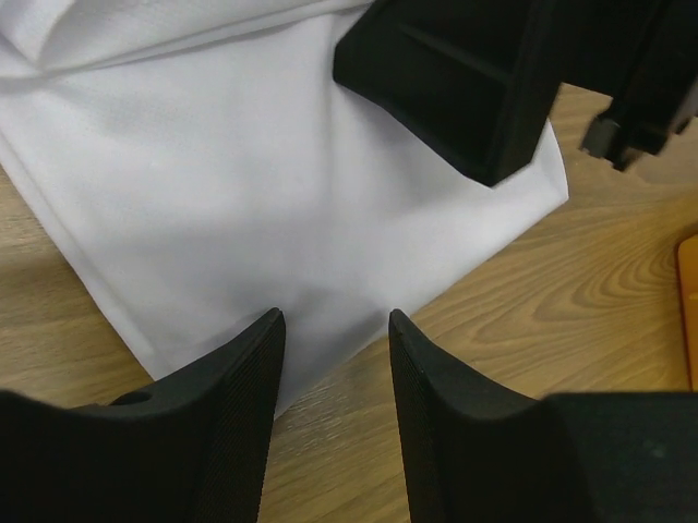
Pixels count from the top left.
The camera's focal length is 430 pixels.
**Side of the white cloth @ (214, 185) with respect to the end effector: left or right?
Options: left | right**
left

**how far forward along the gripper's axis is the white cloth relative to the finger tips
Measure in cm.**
2 centimeters

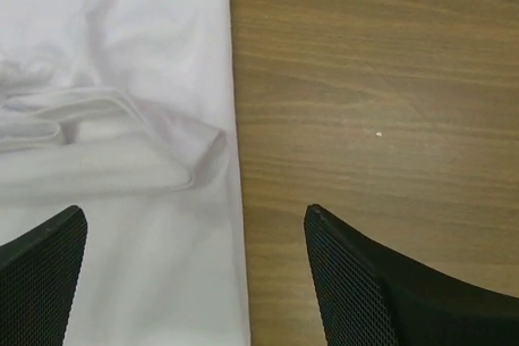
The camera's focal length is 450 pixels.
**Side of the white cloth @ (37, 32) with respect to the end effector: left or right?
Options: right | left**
left

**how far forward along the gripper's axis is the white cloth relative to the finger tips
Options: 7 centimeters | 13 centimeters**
13 centimeters

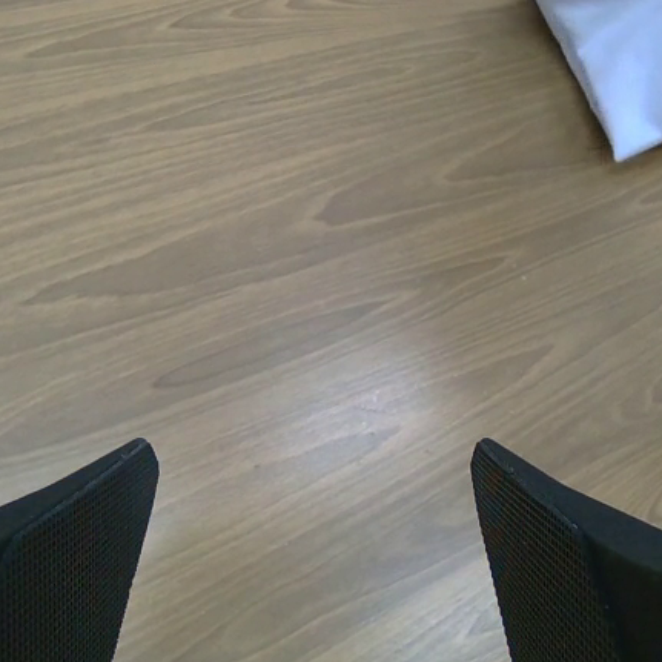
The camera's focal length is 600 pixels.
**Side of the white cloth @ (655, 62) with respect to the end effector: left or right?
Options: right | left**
right

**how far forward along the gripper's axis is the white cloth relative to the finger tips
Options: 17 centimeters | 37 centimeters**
37 centimeters

